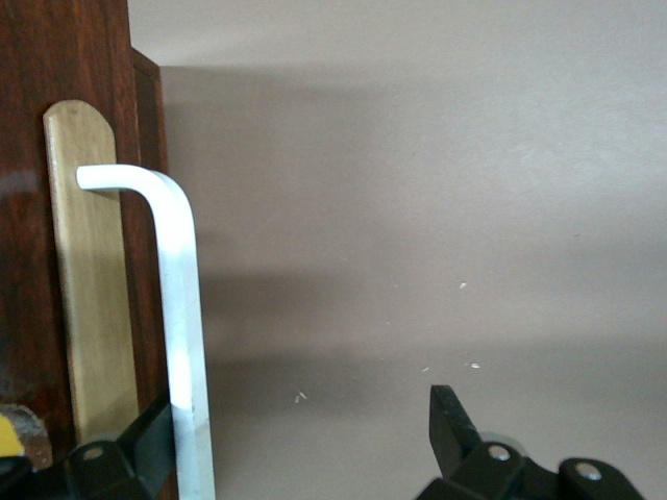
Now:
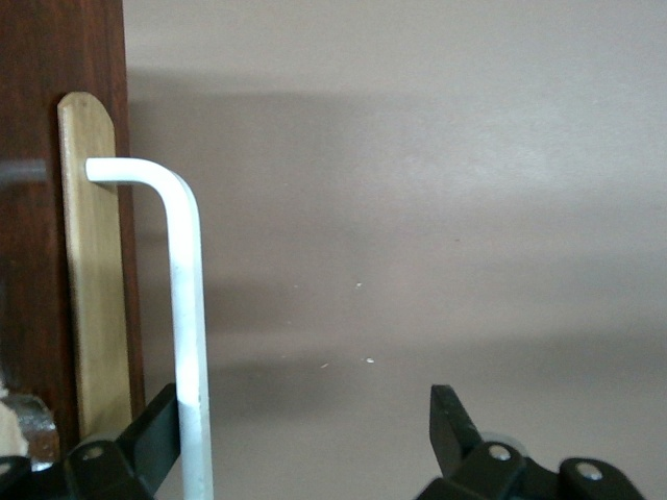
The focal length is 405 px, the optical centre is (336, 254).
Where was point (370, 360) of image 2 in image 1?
[476, 366]
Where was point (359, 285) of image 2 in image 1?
[464, 285]
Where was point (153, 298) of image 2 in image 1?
[253, 296]
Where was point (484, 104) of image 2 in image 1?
[614, 80]
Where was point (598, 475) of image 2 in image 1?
on the gripper
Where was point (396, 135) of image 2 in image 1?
[508, 121]
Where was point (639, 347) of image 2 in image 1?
out of view
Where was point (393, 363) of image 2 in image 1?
[501, 369]
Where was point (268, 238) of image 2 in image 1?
[367, 235]
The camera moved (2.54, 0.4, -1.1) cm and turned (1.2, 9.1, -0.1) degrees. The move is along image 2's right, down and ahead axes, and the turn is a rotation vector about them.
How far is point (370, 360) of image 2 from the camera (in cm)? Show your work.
In image 1: (476, 366)
Lens distortion: small
With the camera's turn undone = (476, 366) rotated by (-1.2, -9.1, 0.1) degrees = (408, 371)
Shift in x = 408 - 370 = 38 px
Pixels from centre = 408 - 336 = 72 px
Depth = (focal length * move right - pixels from centre * move ahead) / shift = (405 * 2.54 - 72 * (-1.1)) / 38 = (1028.7 - (-79.2)) / 38 = 1107.9 / 38 = 29.2 cm
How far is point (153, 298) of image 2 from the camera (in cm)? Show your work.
In image 1: (253, 296)
Lens distortion: small
With the camera's turn undone = (253, 296) rotated by (-1.2, -9.1, 0.1) degrees = (183, 307)
Shift in x = 183 - 153 = 30 px
Pixels from centre = 183 - 336 = -153 px
Depth = (focal length * move right - pixels from centre * move ahead) / shift = (405 * 2.54 - (-153) * (-1.1)) / 30 = (1028.7 - 168.3) / 30 = 860.4 / 30 = 28.7 cm
